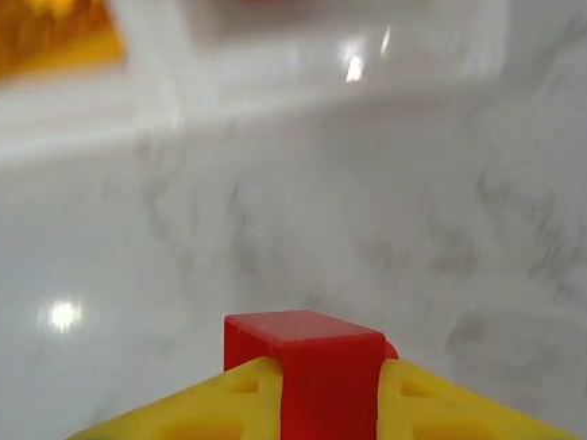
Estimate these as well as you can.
(1) Tell me how far into the scene point x=130, y=402 sits, measured from the camera.
Solution: 0.214 meters.
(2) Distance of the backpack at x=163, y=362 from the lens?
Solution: Not found.
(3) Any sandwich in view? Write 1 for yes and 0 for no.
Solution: 0
(4) Say the depth of the red brick at x=327, y=398.
Solution: 0.088 meters.
(5) Quick one: depth of point x=464, y=65?
Solution: 0.188 meters.
